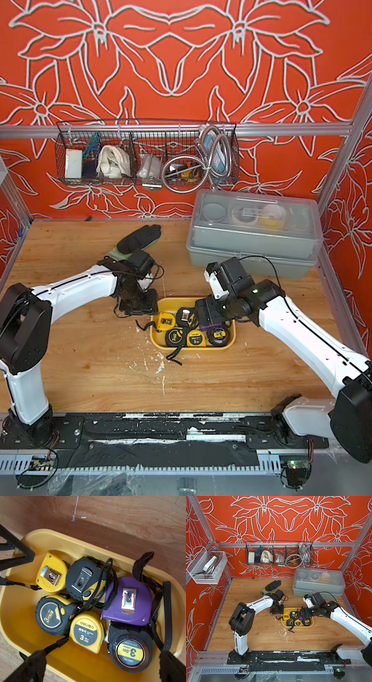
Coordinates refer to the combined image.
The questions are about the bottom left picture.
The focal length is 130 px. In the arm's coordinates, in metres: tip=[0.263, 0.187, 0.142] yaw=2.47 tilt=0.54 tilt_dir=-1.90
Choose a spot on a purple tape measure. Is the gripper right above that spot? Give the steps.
Purple tape measure: at (128, 600)
Going straight down, the gripper lands at: (116, 628)
Offset right in the image ≈ 0.014 m
Offset up in the image ≈ 0.035 m
Image right, in the arm's axes = (cos(yaw), sin(yaw)) = (cos(2.47), sin(2.47)) = (-0.783, 0.622)
Image up, in the arm's axes = (-sin(yaw), cos(yaw)) = (-0.622, -0.783)
Move = offset right × image right + offset up × image up = 0.014 × (-0.783, 0.622) + 0.035 × (-0.622, -0.783) = (-0.033, -0.019) m
New position = tip + move = (0.263, 0.187) + (-0.033, -0.019) = (0.230, 0.168) m
Distance to move = √((-0.033)² + (-0.019)²) = 0.038 m
Lined up (within 0.02 m)? 0.038 ≥ 0.02, so no
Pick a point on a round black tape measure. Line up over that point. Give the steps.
Round black tape measure: at (130, 652)
Going straight down, the gripper lands at: (116, 628)
Offset right in the image ≈ 0.019 m
Offset up in the image ≈ -0.026 m
Image right, in the arm's axes = (cos(yaw), sin(yaw)) = (cos(2.47), sin(2.47)) = (-0.783, 0.622)
Image up, in the arm's axes = (-sin(yaw), cos(yaw)) = (-0.622, -0.783)
Move = offset right × image right + offset up × image up = 0.019 × (-0.783, 0.622) + (-0.026) × (-0.622, -0.783) = (0.001, 0.032) m
New position = tip + move = (0.263, 0.187) + (0.001, 0.032) = (0.264, 0.219) m
Distance to move = √(0.001² + 0.032²) = 0.032 m
Already lined up (within 0.02 m)? 0.032 ≥ 0.02, so no
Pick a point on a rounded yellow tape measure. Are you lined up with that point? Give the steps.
Rounded yellow tape measure: at (86, 630)
Going straight down, the gripper lands at: (116, 628)
Offset right in the image ≈ -0.044 m
Offset up in the image ≈ -0.007 m
Image right, in the arm's axes = (cos(yaw), sin(yaw)) = (cos(2.47), sin(2.47)) = (-0.783, 0.622)
Image up, in the arm's axes = (-sin(yaw), cos(yaw)) = (-0.622, -0.783)
Move = offset right × image right + offset up × image up = -0.044 × (-0.783, 0.622) + (-0.007) × (-0.622, -0.783) = (0.039, -0.022) m
New position = tip + move = (0.263, 0.187) + (0.039, -0.022) = (0.302, 0.165) m
Distance to move = √(0.039² + (-0.022)²) = 0.045 m
Lined up (within 0.02 m)? 0.045 ≥ 0.02, so no
